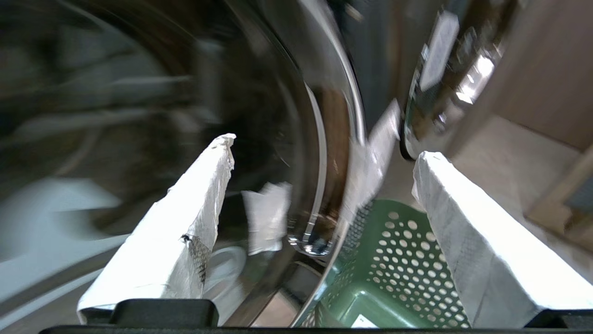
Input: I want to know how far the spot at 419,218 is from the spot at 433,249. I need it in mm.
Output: Roughly 71 mm in a straight line.
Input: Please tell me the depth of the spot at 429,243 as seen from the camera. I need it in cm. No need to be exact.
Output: Looks like 57 cm.
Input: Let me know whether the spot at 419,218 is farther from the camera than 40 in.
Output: No.
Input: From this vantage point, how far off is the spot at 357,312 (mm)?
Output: I'd say 748 mm.
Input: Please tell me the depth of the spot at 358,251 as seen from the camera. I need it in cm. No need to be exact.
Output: It's 68 cm away.
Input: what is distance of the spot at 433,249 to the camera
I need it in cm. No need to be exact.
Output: 57 cm, roughly.
